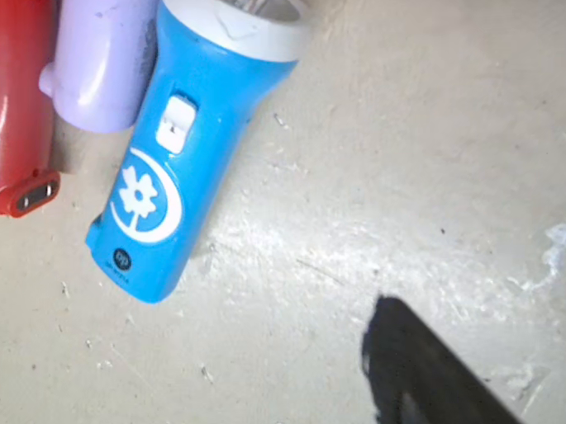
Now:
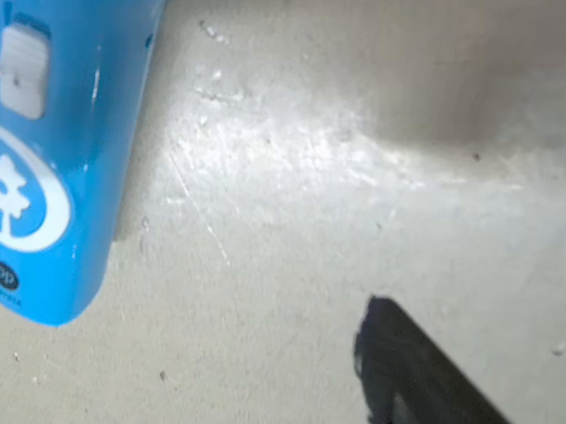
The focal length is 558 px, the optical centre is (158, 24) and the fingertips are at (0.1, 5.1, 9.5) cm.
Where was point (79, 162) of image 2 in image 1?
[194, 188]
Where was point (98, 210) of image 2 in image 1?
[195, 225]
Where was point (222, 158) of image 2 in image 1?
[274, 207]
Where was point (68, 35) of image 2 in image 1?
[206, 108]
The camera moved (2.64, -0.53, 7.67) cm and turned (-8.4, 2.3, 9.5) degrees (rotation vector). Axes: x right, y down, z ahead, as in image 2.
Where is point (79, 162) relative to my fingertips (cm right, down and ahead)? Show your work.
Match in image 1: (194, 188)
Lens distortion: small
Without the rotation = (194, 188) rotated by (8.4, -2.3, -9.5) degrees = (190, 96)
Disparity in x = 190 - 79 = 111 px
Pixels from centre = 190 - 158 = 32 px
Depth = (focal length · move right - pixels from centre · move ahead) / disparity = (558 · 2.64 - 32 · 7.67) / 111 = (1473.12 - 245.44) / 111 = 1227.68 / 111 = 11.1 cm
Right of the camera = (x - centre x) · depth / focal length = (79 - 158) · 11.1 / 558 = -1.6 cm
Down from the camera = (y - centre y) · depth / focal length = (162 - 24) · 11.1 / 558 = 2.7 cm
From the fingertips = (right, down, depth) - fingertips = (-1.6, 2.7, 11.1) - (0.1, 5.1, 9.5) = (-1.7, -2.4, 1.6) cm
Between the fingers? no
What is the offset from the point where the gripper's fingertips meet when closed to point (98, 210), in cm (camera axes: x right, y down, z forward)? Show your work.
Match in image 1: (195, 225)
Lens distortion: small
Without the rotation = (195, 225) rotated by (8.4, -2.3, -9.5) degrees = (196, 130)
Disparity in x = 196 - 98 = 98 px
Pixels from centre = 196 - 158 = 38 px
Depth = (focal length · move right - pixels from centre · move ahead) / disparity = (558 · 2.64 - 38 · 7.67) / 98 = (1473.12 - 291.46) / 98 = 1181.66 / 98 = 12.1 cm
Right of the camera ≈ -1.3 cm
Down from the camera ≈ 3.8 cm
From the fingertips = (right, down, depth) - fingertips = (-1.3, 3.8, 12.1) - (0.1, 5.1, 9.5) = (-1.4, -1.3, 2.6) cm
Between the fingers? no
